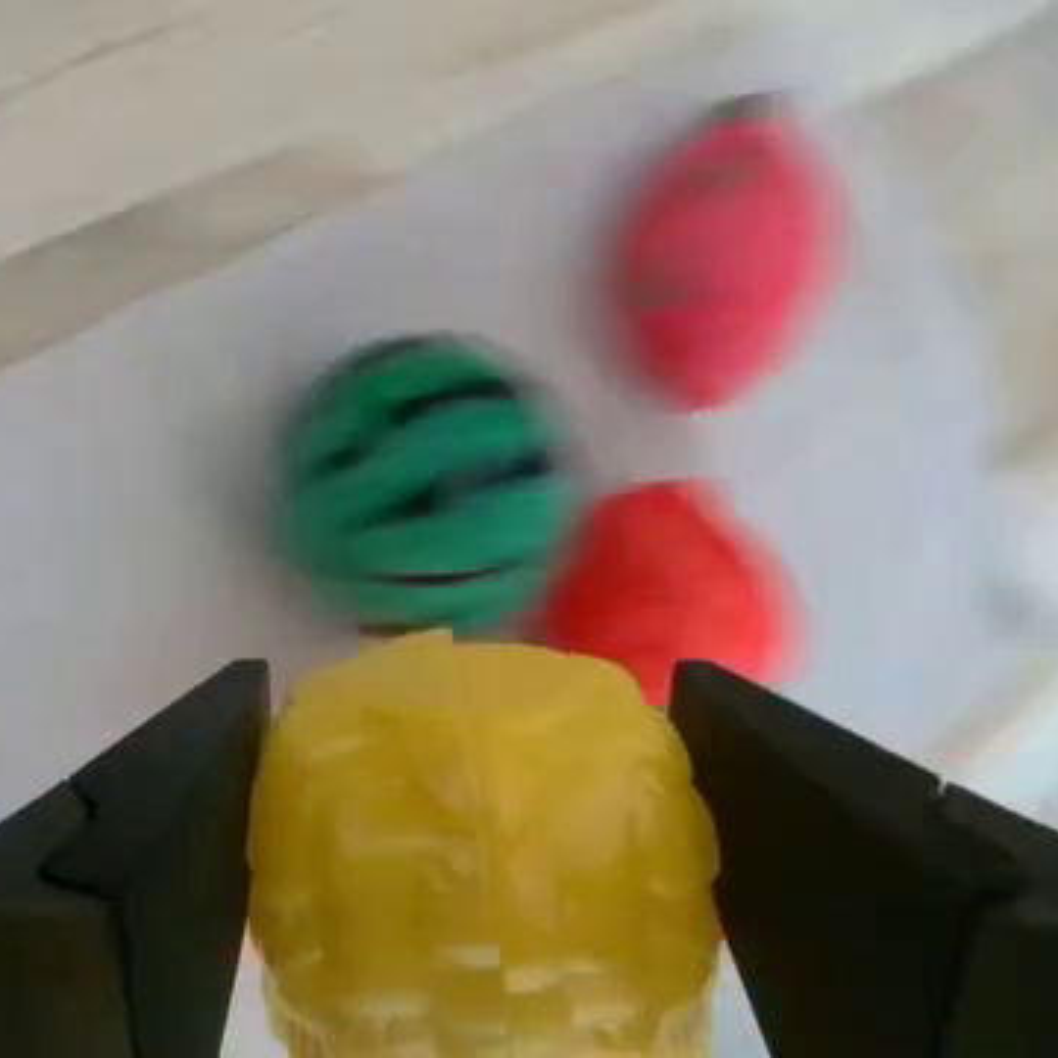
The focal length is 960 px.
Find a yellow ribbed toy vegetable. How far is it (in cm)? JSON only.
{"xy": [486, 853], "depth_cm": 7.9}
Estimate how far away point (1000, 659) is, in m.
0.346
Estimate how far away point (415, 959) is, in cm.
7.9
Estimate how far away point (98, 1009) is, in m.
0.057
